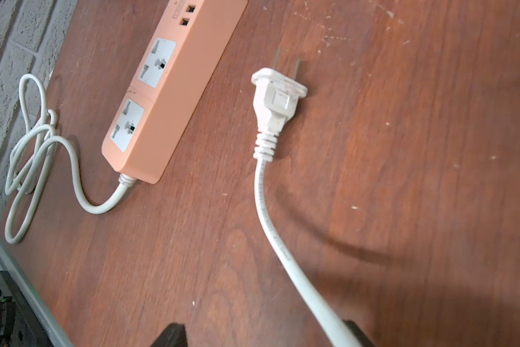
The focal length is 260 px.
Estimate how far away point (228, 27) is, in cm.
19.4
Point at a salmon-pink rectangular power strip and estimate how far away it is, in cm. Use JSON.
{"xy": [203, 10], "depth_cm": 17.7}
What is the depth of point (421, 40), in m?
0.118
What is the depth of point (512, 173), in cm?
9.0
